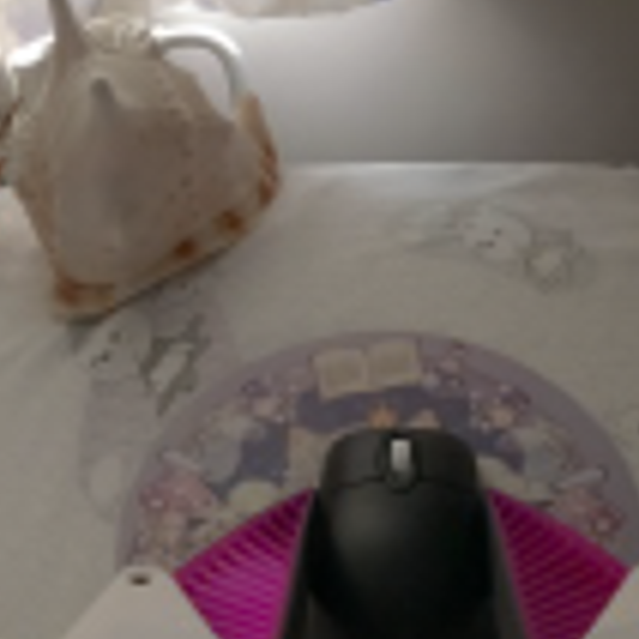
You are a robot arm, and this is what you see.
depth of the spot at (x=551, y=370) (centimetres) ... 24.9
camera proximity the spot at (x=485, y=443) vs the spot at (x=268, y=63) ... spot at (x=485, y=443)
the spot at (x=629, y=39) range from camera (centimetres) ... 48.8
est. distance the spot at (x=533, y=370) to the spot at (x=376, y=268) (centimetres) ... 11.7
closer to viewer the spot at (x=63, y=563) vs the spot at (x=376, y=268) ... spot at (x=63, y=563)
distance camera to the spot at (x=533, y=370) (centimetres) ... 24.9
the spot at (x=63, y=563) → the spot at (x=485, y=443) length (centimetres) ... 20.1
